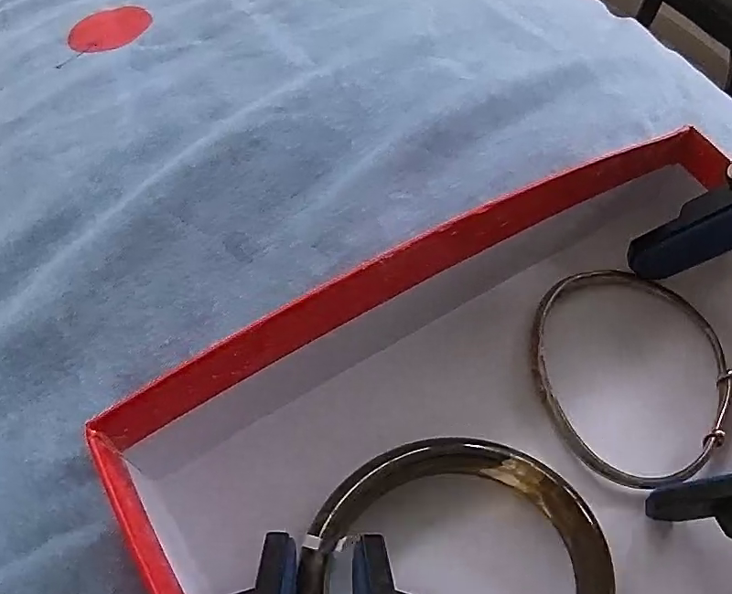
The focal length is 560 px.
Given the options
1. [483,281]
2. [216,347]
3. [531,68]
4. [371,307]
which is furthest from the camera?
[531,68]

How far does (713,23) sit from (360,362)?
34.81 inches

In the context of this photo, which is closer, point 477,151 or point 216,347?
point 216,347

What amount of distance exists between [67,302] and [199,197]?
5.3cm

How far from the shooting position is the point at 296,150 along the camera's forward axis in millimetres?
188

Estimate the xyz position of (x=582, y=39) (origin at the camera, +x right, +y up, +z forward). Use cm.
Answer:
(11.8, 14.5, 27.1)

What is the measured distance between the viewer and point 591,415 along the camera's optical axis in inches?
5.76

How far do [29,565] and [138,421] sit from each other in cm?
4.7

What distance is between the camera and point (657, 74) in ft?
0.883

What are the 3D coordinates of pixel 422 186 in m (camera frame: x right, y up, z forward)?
(0.019, 0.037, 0.184)

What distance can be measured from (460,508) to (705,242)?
108mm

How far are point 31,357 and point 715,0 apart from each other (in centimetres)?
95.6

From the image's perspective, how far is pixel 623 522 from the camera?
0.129 meters

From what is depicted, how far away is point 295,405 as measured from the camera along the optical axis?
5.48 inches

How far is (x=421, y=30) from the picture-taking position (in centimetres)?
24.5

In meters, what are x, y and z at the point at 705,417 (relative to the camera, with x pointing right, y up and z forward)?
(0.105, -0.032, 0.148)

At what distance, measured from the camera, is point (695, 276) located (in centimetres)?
17.7

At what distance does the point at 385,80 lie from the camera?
21.5 cm

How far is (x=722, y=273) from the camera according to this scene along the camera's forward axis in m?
0.175

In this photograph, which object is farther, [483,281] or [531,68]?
[531,68]

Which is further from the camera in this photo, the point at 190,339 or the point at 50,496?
the point at 190,339

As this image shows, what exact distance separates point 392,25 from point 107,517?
235 mm

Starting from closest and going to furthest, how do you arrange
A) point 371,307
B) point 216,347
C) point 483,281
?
1. point 216,347
2. point 371,307
3. point 483,281
